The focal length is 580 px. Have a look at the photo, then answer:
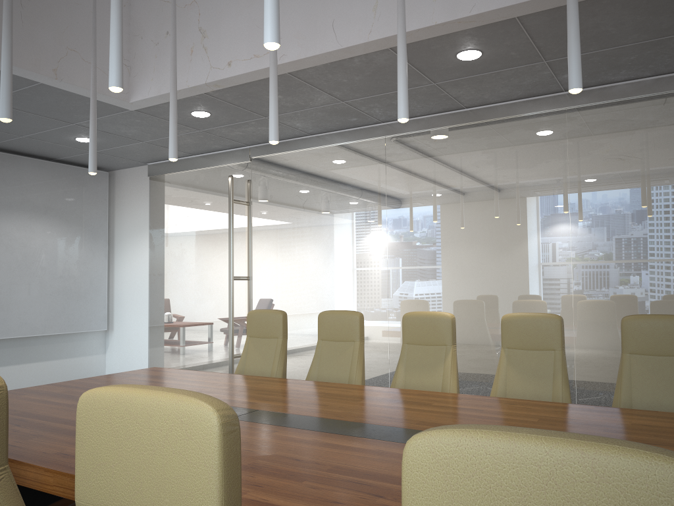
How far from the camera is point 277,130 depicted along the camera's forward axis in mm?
4113

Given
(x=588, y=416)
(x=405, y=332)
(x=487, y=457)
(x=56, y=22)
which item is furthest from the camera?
(x=56, y=22)

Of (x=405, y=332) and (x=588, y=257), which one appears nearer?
(x=405, y=332)

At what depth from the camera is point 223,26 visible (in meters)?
5.28

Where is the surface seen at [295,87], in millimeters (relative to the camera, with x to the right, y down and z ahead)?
(-391, -1573, 5545)

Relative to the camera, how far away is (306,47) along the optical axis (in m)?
4.80

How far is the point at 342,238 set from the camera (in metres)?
7.07

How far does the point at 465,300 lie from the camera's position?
6.24 metres

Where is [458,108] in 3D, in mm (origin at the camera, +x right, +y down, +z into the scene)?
(1305, -1553, 6274)

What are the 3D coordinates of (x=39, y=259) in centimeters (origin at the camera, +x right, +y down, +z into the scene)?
(-416, 9, 817)

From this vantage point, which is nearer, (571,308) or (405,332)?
(405,332)

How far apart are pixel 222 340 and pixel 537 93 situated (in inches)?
197

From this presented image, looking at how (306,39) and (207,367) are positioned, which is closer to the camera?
(306,39)

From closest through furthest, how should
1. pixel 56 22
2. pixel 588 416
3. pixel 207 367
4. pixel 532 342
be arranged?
pixel 588 416 → pixel 532 342 → pixel 56 22 → pixel 207 367

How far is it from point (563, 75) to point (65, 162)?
6995 mm

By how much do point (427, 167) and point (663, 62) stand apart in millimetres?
2437

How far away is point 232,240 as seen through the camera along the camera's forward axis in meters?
7.73

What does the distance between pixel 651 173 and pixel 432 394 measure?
3.22 metres

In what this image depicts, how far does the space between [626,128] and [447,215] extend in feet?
6.27

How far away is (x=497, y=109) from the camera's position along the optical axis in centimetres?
612

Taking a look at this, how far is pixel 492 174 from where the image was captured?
6155 millimetres

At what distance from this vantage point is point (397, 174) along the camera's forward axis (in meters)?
6.72

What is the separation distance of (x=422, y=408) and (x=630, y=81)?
12.9ft
